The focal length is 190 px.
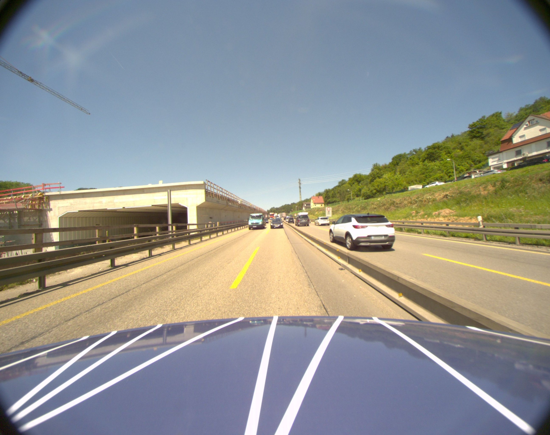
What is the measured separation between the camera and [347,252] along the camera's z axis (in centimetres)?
867

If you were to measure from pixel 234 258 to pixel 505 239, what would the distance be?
11606mm

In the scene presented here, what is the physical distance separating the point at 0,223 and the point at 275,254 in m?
36.9

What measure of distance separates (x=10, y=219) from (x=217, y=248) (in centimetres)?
3175

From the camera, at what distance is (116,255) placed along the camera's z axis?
6.51 meters

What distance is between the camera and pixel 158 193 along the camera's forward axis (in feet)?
77.4

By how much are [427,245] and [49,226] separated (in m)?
37.9

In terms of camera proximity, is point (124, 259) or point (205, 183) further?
point (205, 183)

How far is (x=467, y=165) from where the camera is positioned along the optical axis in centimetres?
6113

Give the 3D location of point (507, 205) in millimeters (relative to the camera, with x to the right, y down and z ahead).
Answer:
(25608, -1505, 21358)

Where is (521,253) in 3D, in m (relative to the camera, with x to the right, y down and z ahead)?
(9.30, 1.26, 7.31)

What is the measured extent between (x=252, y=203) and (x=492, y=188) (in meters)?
54.7

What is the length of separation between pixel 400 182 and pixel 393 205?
37.8 metres

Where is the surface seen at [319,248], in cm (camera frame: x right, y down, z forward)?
(200, 134, 896)

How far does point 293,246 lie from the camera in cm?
1098

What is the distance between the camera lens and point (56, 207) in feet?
77.5

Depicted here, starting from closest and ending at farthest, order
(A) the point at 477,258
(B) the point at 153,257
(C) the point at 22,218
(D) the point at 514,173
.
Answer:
(A) the point at 477,258 < (B) the point at 153,257 < (C) the point at 22,218 < (D) the point at 514,173

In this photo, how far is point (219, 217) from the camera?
32063mm

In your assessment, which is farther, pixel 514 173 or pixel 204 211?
pixel 514 173

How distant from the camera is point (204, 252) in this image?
10056mm

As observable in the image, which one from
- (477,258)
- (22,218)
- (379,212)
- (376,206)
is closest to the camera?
(477,258)

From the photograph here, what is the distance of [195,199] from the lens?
2343cm
